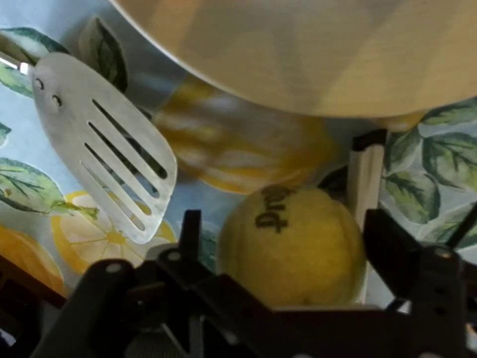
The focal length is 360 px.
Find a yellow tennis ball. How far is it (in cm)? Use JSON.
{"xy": [294, 254], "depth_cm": 14.0}
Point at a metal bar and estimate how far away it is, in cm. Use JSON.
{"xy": [366, 181], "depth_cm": 17.3}
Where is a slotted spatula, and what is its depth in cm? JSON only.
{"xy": [62, 125], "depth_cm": 18.0}
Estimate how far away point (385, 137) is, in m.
0.169
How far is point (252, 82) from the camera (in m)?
0.144
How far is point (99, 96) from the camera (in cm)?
16.0
